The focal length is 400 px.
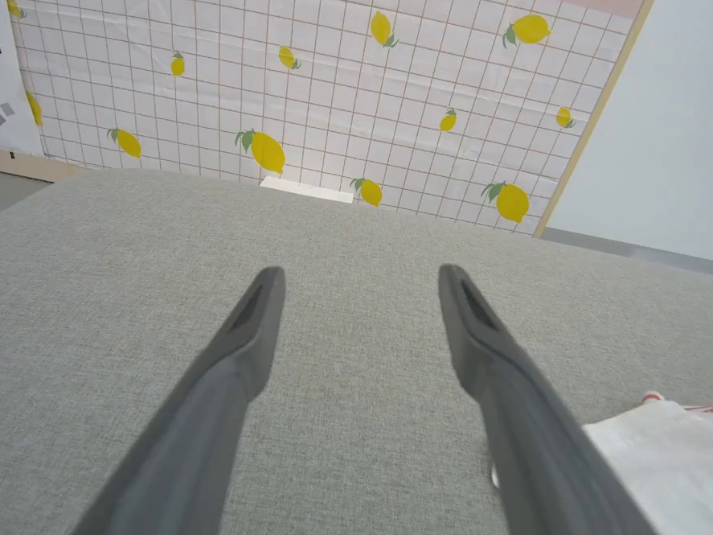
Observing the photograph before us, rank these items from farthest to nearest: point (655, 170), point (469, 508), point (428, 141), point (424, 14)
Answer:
1. point (655, 170)
2. point (428, 141)
3. point (424, 14)
4. point (469, 508)

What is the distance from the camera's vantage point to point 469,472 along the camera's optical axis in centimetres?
19.8

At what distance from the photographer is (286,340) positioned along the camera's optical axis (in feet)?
0.795

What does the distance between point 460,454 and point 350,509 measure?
6.4 cm

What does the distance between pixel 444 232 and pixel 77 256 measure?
321mm

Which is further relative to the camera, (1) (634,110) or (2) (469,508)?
(1) (634,110)

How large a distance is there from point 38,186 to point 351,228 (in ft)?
3.352

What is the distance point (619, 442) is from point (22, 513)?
28.8 cm

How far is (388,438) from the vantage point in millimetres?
205

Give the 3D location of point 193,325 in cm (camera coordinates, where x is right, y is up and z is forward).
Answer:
(-10.1, -3.5, 24.1)

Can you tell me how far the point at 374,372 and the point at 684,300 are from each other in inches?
13.48

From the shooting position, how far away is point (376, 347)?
9.88 inches

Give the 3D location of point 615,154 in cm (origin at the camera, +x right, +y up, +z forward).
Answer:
(69.1, 30.2, 103.2)

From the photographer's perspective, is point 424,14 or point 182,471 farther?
point 424,14

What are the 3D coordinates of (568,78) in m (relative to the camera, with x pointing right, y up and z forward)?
(0.428, 0.383, 0.771)

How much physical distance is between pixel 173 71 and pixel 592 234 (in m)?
1.207

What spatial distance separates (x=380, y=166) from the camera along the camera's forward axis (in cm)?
90.5

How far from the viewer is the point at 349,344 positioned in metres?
0.248

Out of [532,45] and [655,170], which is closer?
[532,45]

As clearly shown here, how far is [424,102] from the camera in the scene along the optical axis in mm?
815

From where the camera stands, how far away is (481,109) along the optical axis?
0.816 metres

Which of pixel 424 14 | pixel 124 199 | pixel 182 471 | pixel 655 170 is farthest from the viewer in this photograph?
pixel 655 170

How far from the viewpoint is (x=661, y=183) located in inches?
42.13
